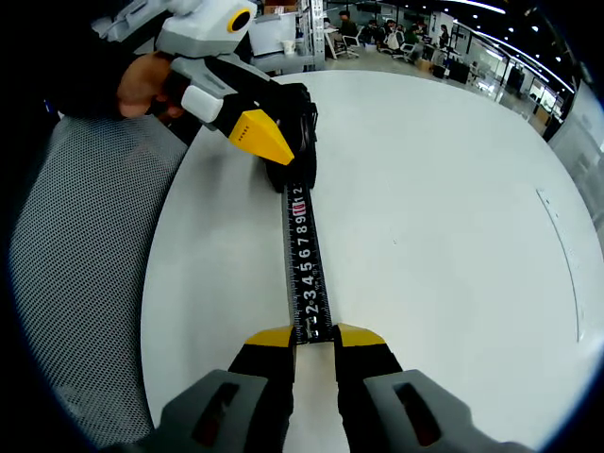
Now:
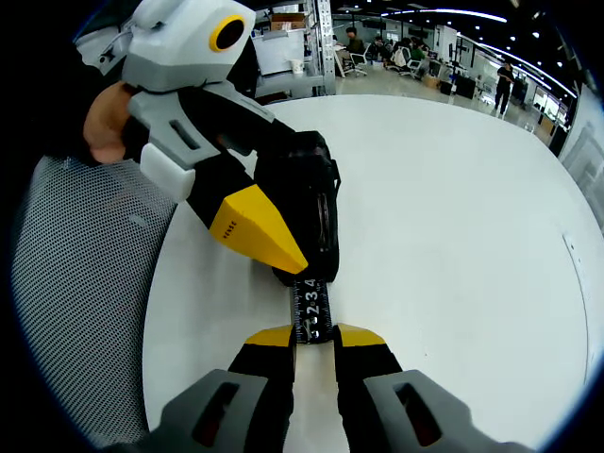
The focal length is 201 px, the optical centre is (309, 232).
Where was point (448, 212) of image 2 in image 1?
[413, 152]
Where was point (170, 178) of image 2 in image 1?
[205, 105]
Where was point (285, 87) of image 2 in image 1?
[276, 66]
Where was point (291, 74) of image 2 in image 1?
[282, 54]
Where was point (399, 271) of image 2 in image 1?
[369, 186]
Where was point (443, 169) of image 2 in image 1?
[412, 124]
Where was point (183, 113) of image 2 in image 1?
[209, 71]
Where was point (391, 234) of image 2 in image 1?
[362, 163]
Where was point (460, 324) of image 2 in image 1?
[426, 229]
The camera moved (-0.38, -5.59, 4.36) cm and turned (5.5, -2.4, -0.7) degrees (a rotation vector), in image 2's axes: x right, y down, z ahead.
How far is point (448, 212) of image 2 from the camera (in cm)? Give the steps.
In image 1: (413, 152)
Lens distortion: too large to triangulate
Depth by eye ≈ 16.6 cm
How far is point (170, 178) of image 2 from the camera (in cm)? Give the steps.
In image 1: (205, 105)
Lens distortion: too large to triangulate
Depth by eye ≈ 7.3 cm
